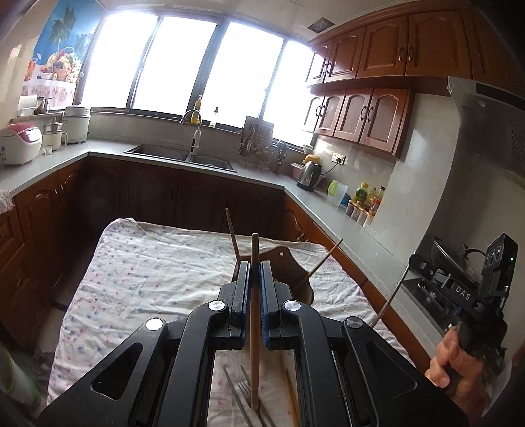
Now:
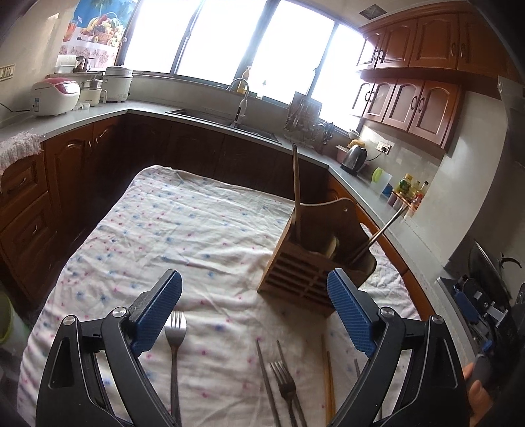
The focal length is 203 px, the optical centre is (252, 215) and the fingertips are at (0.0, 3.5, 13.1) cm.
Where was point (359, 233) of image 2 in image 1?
[297, 270]
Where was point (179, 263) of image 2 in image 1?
[152, 313]
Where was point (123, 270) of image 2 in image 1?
[110, 324]
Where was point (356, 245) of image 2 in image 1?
[296, 281]
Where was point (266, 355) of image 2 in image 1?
[233, 377]
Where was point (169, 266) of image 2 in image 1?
[145, 316]
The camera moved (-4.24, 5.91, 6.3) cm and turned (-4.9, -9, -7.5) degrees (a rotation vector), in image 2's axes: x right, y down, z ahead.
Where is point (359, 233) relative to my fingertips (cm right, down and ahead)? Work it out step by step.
Match in image 1: (297, 270)
Lens distortion: too large to triangulate
Depth ≈ 29.5 cm
Right of the camera ≈ 17.2 cm
Down from the camera ≈ 2.9 cm
From the fingertips = (right, down, depth) - fingertips = (17.2, 2.9, 29.5) - (0.0, 3.5, 13.1) = (17.2, -0.6, 16.4) cm
Between the fingers? no
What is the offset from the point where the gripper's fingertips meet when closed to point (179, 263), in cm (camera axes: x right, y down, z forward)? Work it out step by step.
Match in image 1: (152, 313)
Lens distortion: too large to triangulate
Depth ≈ 31.2 cm
Right of the camera ≈ -12.0 cm
Down from the camera ≈ 7.9 cm
From the fingertips = (right, down, depth) - fingertips = (-12.0, 7.9, 31.2) - (0.0, 3.5, 13.1) = (-12.0, 4.4, 18.1) cm
Between the fingers? no
